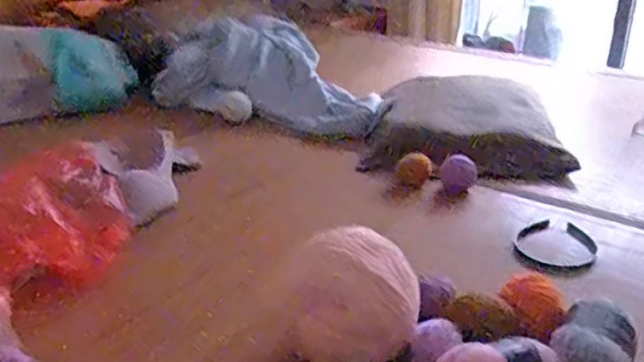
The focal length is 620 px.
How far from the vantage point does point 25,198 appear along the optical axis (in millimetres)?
783

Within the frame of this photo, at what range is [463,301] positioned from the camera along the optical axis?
69.5 cm

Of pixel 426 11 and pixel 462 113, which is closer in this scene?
pixel 462 113

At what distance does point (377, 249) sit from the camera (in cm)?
66.9

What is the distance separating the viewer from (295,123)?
138.6cm

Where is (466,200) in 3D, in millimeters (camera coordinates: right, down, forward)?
(249, 33, 1064)

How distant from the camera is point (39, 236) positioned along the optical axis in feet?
2.659

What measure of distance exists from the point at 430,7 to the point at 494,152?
1670 millimetres

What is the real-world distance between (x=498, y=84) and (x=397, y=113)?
23.9cm

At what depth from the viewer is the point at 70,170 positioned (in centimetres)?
85.5

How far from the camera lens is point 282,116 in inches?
55.45

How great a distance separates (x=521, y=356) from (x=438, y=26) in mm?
2193

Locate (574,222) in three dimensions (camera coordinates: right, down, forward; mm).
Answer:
(404, 66, 989)

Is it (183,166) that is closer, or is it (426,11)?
(183,166)

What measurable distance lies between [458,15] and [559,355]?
86.54 inches

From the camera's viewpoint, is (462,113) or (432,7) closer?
(462,113)

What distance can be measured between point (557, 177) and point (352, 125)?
44.3cm

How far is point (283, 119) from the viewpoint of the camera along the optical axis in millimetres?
1397

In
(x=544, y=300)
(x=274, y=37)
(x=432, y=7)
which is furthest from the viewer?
(x=432, y=7)

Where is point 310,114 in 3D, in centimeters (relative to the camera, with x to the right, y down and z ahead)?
(-2.6, -15.0, 140.4)

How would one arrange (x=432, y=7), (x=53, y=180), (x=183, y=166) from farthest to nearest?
1. (x=432, y=7)
2. (x=183, y=166)
3. (x=53, y=180)

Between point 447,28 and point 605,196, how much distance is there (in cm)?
169.6

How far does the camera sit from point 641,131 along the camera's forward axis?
52.59 inches
